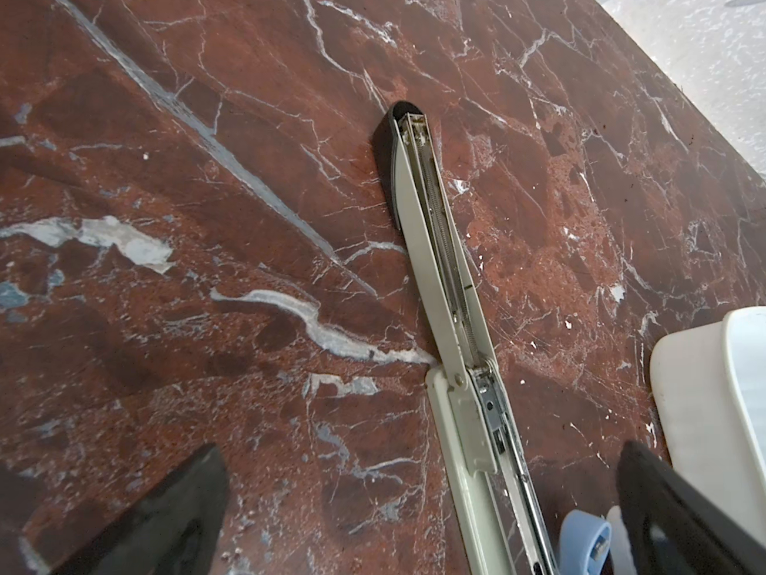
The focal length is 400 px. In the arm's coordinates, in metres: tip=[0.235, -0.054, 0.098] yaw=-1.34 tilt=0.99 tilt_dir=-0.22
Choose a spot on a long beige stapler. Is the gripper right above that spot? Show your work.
Long beige stapler: pixel (445, 267)
Going straight down, the gripper lands at: (293, 445)
Gap right in the image ≈ 0.063 m
Gap up in the image ≈ 0.077 m
Image right, in the arm's axes = (cos(yaw), sin(yaw)) = (cos(-1.34), sin(-1.34)) = (0.229, -0.973)
Image up, in the arm's axes = (-sin(yaw), cos(yaw)) = (0.973, 0.229)
Move = gap right * image right + gap up * image up = 0.063 * (0.229, -0.973) + 0.077 * (0.973, 0.229) = (0.089, -0.044) m
Goal = tip + move = (0.235, -0.054) + (0.089, -0.044) = (0.324, -0.098) m
Length of the move = sqrt(0.089^2 + (-0.044)^2) = 0.099 m
Lined up (within 0.02 m)? 0.099 >= 0.02, so no
